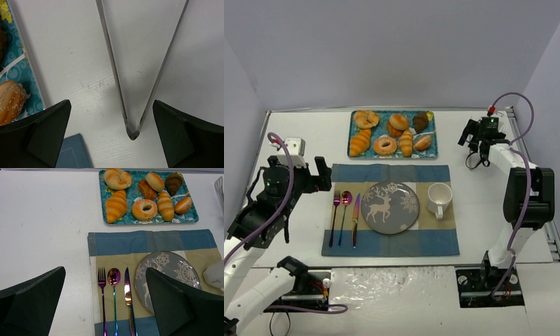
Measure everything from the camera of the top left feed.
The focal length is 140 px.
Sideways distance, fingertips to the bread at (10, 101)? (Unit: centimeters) Probably 15.9 cm to the left.
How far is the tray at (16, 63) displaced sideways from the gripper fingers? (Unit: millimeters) About 178 mm to the left, I think.
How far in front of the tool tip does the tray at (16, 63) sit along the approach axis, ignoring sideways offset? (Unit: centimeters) 11.2 cm.
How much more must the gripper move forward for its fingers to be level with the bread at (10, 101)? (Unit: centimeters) That'd be 3.7 cm.
